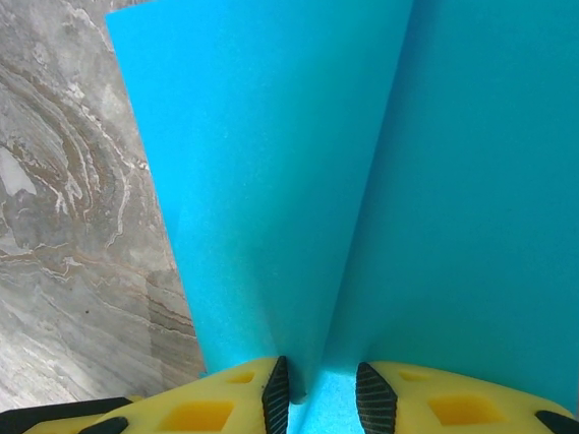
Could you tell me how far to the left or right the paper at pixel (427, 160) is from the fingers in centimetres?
1.5 cm to the right.
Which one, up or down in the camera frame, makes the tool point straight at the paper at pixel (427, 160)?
Up.
